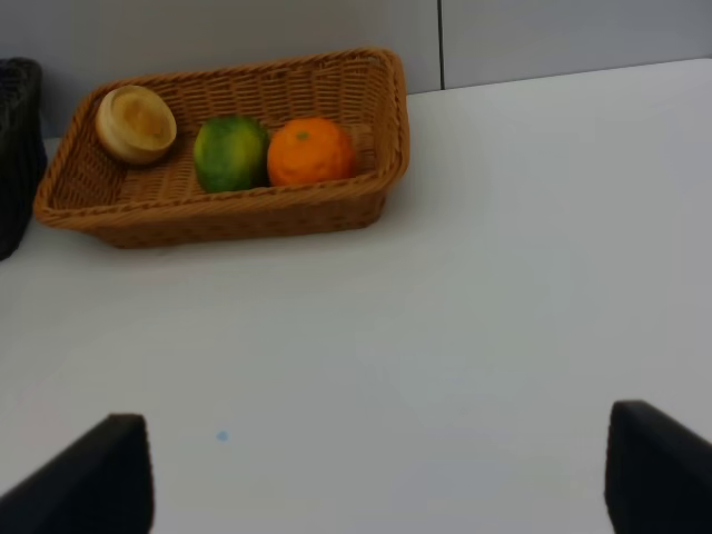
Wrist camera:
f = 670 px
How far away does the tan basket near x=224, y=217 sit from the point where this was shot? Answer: 0.527 metres
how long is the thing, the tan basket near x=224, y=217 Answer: 0.302 metres
